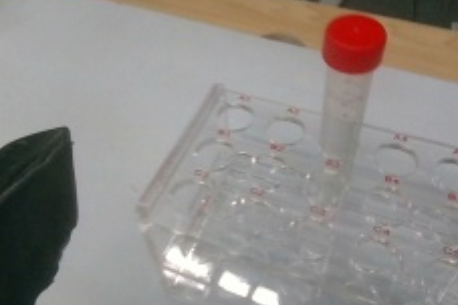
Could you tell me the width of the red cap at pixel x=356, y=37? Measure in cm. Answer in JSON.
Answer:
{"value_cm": 1.9}
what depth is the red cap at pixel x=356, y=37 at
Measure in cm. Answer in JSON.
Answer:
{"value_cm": 14.6}
